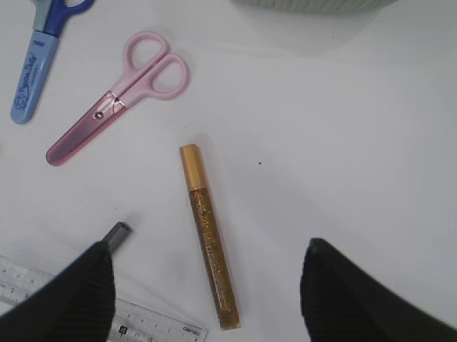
Input: Would pushing the pink scissors at (133,87) toward the blue scissors at (54,13) send it rightward in this image?
Output: No
Input: Sweeping across the picture rightward, which of the blue scissors at (54,13) or the pink scissors at (133,87) gets touched first?
Output: The blue scissors
Input: If the image is revealed gradually from the bottom up, which of the pink scissors at (133,87) or the blue scissors at (54,13) appears last?
Output: The blue scissors
